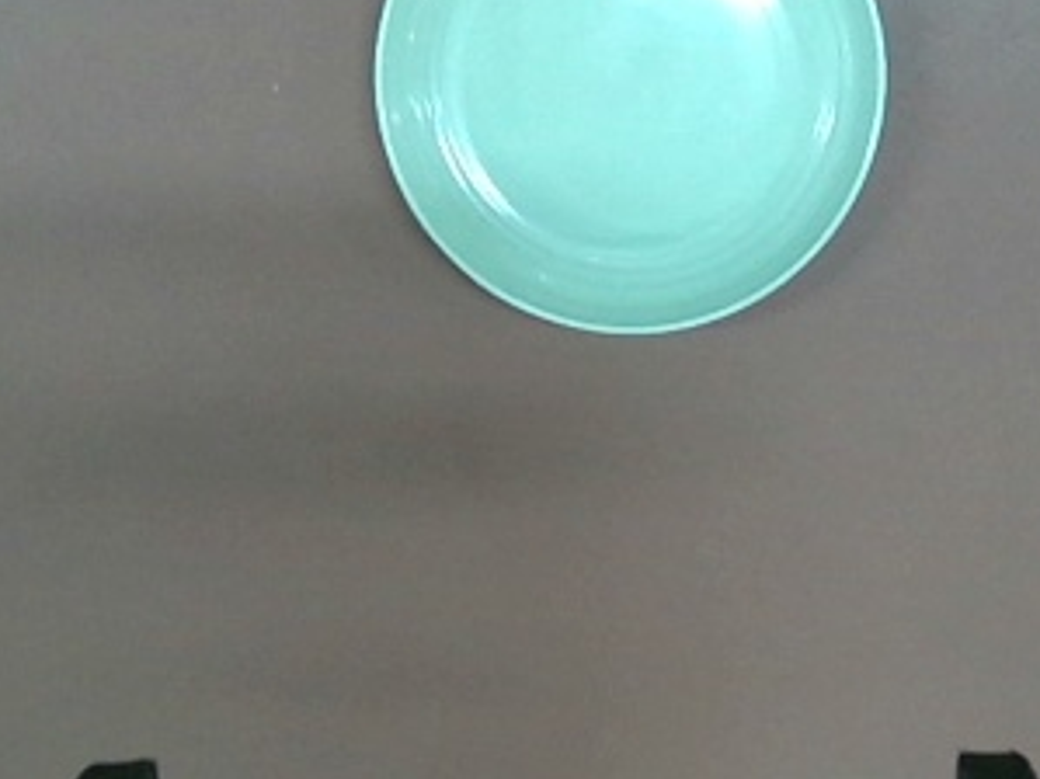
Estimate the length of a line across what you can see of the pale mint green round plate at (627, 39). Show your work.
Actual size ≈ 19.8 cm
Opposite edges: (377, 76), (885, 76)
Size in the image = 885 − 377 = 508 px
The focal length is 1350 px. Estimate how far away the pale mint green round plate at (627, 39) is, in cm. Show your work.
Depth = focal length × actual size ÷ size in the image = 1350 × 19.8 ÷ 508 = 52.6 cm
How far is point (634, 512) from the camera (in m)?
0.577
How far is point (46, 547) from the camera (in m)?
0.591
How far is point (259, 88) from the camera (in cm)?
54.9
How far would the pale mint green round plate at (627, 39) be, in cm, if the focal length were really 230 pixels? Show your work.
Depth = focal length × actual size ÷ size in the image = 230 × 19.8 ÷ 508 = 9.0 cm
